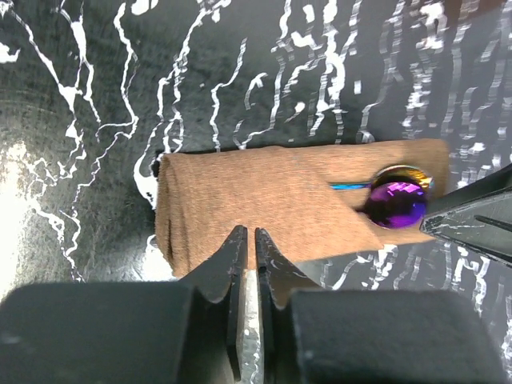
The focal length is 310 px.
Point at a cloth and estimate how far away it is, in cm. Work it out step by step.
Pixel: (273, 188)
Edge pixels: (298, 148), (307, 260)
Size in pixels = sqrt((307 - 298)^2 + (260 - 148)^2) = 112 px
True size: about 8.1 cm
Distance = focal length * true size / size in pixels = 310 * 8.1 / 112 = 22.4 cm
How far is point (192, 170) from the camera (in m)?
0.183
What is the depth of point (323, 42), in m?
0.236
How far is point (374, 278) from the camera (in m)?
0.292
